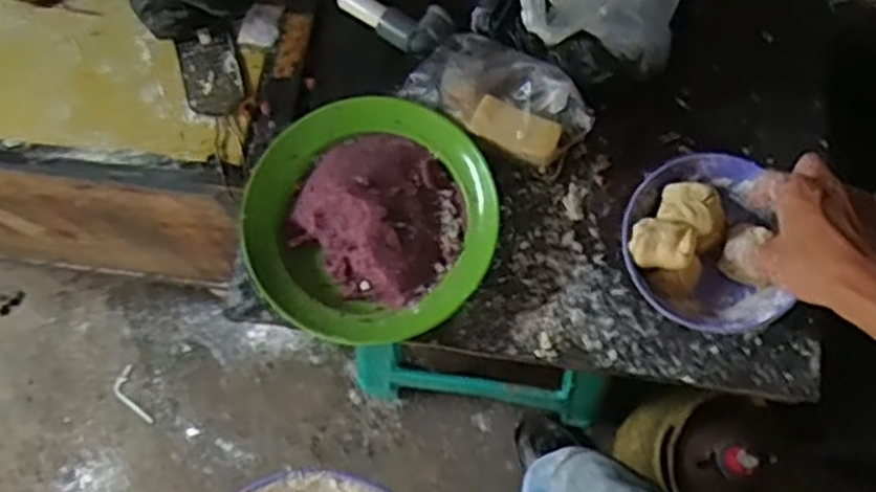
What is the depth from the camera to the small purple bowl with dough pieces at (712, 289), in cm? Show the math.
Edge pixels: (707, 153), (707, 332)
True size parallel to the image plane: about 14.7 cm
Size in the image = 332 - 153 = 179 px
Focal length: about 820 px
Depth = focal length * true size / size in the image = 820 * 14.7 / 179 = 67.3 cm
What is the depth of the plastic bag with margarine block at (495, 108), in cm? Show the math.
Edge pixels: (428, 56), (583, 137)
True size parallel to the image plane: about 15.3 cm
Size in the image = sqrt((583 - 428)^2 + (137 - 56)^2) = 175 px
Depth = focal length * true size / size in the image = 820 * 15.3 / 175 = 71.7 cm
